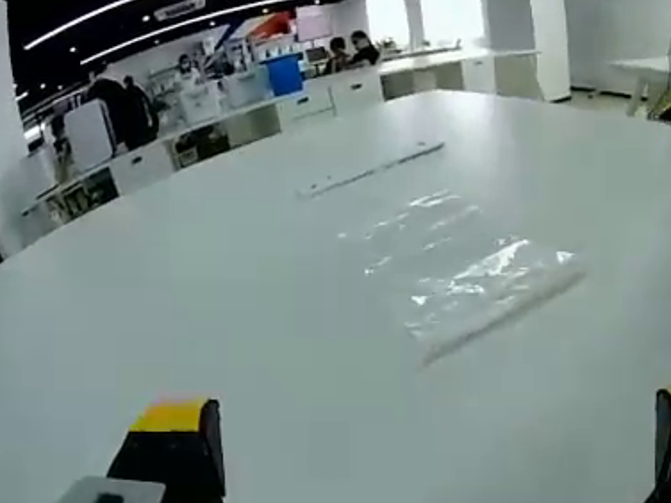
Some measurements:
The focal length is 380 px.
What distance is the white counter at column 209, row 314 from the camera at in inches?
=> 15.3 inches
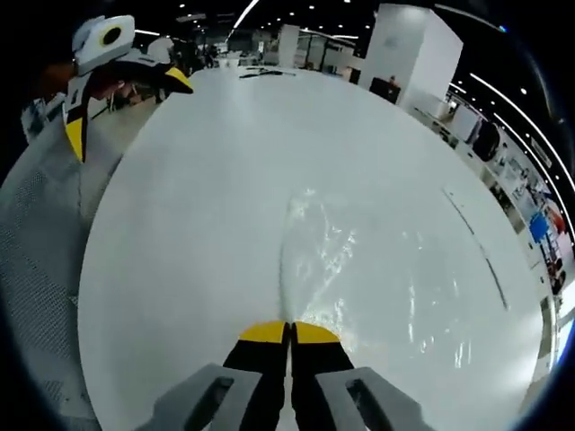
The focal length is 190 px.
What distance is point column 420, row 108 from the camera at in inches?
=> 65.1 inches
